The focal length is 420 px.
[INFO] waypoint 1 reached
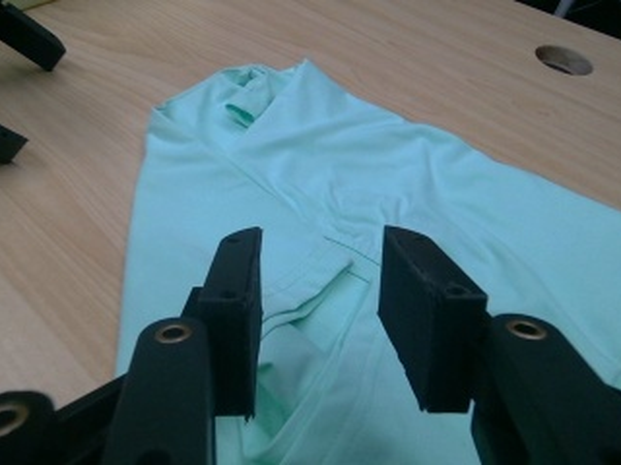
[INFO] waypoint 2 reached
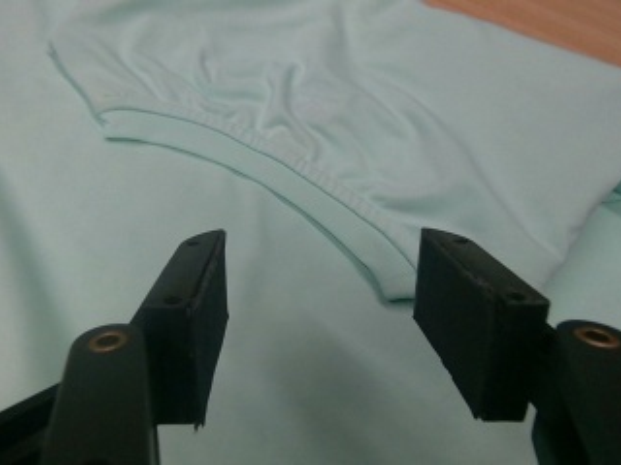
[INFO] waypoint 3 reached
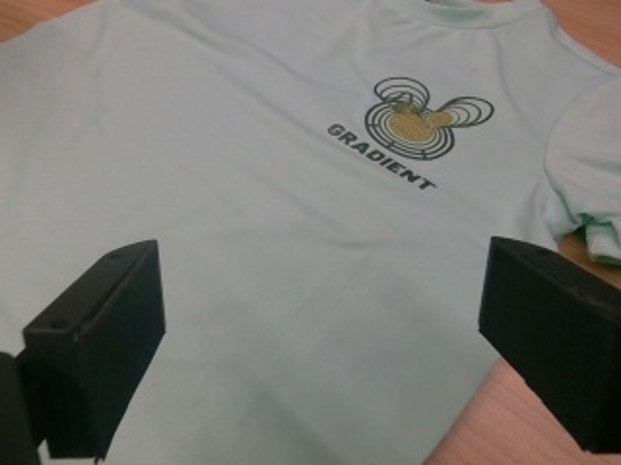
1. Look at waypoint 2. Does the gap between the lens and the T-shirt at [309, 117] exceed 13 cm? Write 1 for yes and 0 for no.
1
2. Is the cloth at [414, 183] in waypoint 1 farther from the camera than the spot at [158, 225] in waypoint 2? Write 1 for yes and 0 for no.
1
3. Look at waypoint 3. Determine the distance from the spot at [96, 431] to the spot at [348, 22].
30.7 cm
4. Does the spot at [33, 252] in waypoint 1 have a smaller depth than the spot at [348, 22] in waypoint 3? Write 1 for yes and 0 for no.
1
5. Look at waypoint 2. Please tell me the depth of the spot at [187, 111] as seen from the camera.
16.8 cm
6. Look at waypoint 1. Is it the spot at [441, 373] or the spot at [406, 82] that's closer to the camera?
the spot at [441, 373]
